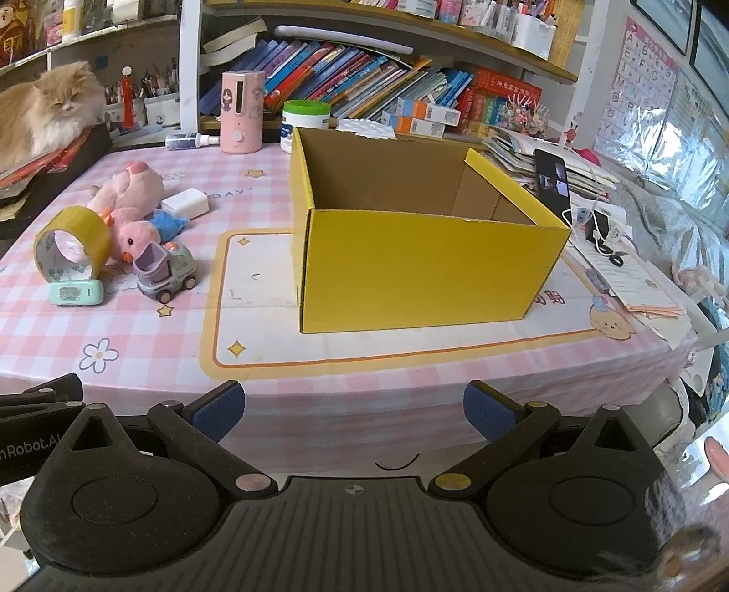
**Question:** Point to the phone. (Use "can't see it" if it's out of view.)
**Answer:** (552, 180)

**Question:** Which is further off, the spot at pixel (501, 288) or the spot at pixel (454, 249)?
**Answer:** spot at pixel (501, 288)

